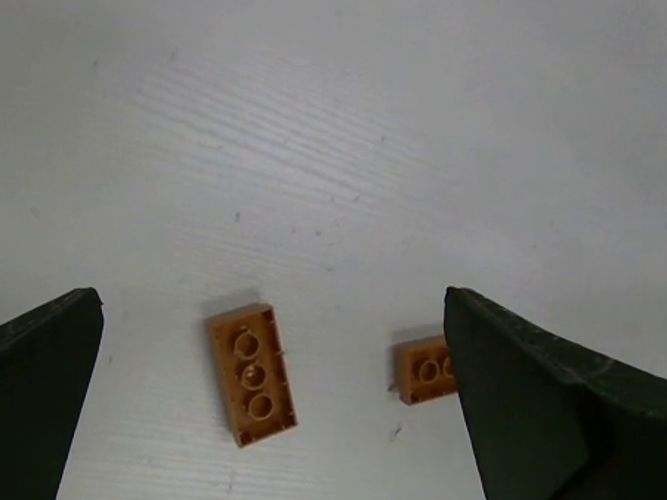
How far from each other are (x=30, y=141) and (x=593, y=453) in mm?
233

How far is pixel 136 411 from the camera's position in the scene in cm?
26.3

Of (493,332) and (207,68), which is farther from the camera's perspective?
(207,68)

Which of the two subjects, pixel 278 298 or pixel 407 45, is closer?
pixel 278 298

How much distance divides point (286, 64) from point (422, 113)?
0.083 metres

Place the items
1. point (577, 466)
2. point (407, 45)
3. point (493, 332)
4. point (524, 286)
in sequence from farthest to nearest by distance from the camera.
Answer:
point (524, 286) → point (407, 45) → point (493, 332) → point (577, 466)

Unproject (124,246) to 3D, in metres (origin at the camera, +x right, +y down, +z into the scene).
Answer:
(-0.094, -0.002, 0.253)

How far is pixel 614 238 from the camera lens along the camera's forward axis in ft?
1.315

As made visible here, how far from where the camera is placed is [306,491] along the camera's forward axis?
31.0cm

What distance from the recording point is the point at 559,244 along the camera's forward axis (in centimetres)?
37.8

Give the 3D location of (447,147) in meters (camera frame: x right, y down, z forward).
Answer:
(0.064, -0.058, 0.330)

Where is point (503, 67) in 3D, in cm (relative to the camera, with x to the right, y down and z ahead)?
(9.9, -10.7, 34.3)

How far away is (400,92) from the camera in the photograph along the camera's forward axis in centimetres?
31.2

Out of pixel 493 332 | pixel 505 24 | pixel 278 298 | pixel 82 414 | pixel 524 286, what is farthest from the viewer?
pixel 524 286

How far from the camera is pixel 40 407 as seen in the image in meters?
0.112

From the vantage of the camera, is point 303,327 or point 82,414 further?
point 303,327

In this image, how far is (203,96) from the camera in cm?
26.3

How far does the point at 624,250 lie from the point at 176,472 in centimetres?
32.2

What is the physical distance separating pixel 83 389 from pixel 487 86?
28.2cm

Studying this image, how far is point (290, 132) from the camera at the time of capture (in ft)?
0.935

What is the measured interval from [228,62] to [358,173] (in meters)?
0.087

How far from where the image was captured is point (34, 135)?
23.2cm

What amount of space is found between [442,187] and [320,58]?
10.1cm
